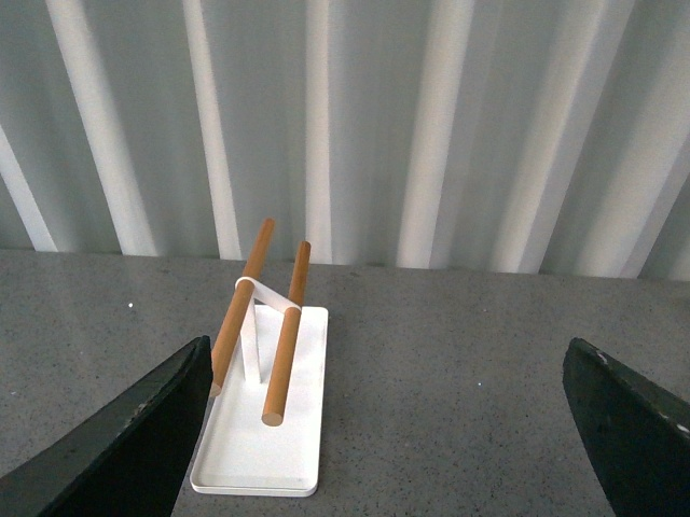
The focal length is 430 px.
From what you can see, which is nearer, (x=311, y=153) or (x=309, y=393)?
(x=309, y=393)

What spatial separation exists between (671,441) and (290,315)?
0.331 metres

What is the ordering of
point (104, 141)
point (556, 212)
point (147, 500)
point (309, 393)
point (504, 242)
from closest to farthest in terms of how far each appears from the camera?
point (147, 500) → point (309, 393) → point (104, 141) → point (556, 212) → point (504, 242)

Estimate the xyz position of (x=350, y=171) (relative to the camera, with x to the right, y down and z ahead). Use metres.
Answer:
(0.009, -0.133, 0.610)

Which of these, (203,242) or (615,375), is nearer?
(615,375)

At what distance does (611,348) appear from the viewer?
543 millimetres

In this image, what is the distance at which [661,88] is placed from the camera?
546 millimetres

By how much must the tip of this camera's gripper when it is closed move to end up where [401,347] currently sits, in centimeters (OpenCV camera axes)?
(6.1, 7.9, 42.6)

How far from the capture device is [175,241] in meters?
0.704

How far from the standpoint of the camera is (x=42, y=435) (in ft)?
1.315

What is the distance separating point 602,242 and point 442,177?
292mm

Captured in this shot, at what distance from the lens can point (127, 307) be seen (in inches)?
22.41

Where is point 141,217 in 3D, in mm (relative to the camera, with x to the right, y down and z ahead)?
(-306, -73, 646)

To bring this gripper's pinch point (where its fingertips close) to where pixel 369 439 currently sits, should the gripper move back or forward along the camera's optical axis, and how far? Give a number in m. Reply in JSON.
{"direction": "forward", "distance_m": 0.311}

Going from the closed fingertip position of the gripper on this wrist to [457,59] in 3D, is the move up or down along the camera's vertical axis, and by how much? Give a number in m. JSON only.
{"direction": "up", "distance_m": 0.269}

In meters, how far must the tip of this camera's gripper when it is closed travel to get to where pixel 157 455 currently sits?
0.051

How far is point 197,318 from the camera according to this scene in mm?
557

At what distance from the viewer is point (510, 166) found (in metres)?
0.625

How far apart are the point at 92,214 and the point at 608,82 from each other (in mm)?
773

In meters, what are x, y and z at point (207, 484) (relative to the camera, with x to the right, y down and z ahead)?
(-0.118, 0.188, 0.367)

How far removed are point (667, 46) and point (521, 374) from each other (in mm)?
440

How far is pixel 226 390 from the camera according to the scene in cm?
45.5

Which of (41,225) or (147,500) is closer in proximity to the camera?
(147,500)

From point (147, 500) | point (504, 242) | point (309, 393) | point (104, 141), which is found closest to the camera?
point (147, 500)

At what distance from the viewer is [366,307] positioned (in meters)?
0.594

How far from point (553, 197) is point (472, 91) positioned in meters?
0.199

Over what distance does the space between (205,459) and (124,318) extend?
25.3 centimetres
